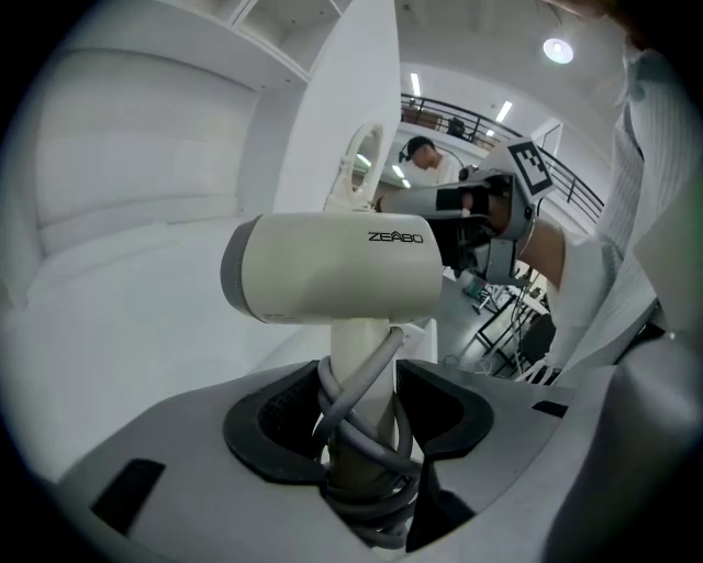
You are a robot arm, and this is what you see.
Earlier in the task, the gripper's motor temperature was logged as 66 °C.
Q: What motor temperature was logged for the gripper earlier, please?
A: The gripper's motor temperature was logged as 66 °C.
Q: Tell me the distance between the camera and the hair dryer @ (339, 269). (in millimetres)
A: 75
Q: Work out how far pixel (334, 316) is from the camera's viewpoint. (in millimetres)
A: 83
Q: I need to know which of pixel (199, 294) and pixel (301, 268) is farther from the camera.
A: pixel (199, 294)
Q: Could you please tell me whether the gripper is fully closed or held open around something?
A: The gripper is held partly open, with its jaws around the object between them.
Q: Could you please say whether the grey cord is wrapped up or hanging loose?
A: The grey cord is wrapped up, wound around a handle.
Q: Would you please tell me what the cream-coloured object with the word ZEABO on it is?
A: It is a hair dryer.
